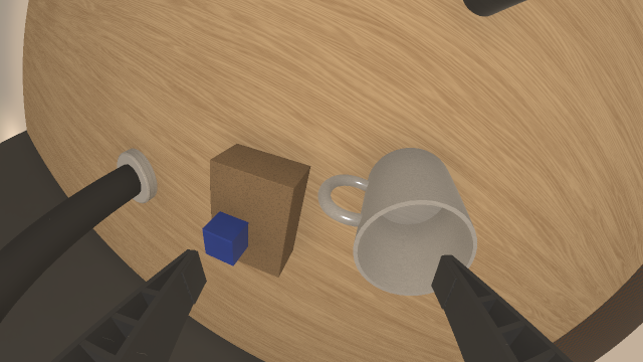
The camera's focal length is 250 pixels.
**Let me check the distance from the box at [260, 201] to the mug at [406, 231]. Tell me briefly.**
Straight line: 14.5 centimeters.

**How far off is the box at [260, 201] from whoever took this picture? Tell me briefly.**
The camera is 22.5 centimeters from the box at [260, 201].

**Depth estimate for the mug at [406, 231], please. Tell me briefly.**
Looks like 24.1 centimeters.

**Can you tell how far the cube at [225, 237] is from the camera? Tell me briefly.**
About 21.4 centimeters from the camera.

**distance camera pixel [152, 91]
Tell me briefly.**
Somewhere near 26.4 centimeters.

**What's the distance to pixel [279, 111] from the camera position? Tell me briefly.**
23.7 centimeters, roughly.

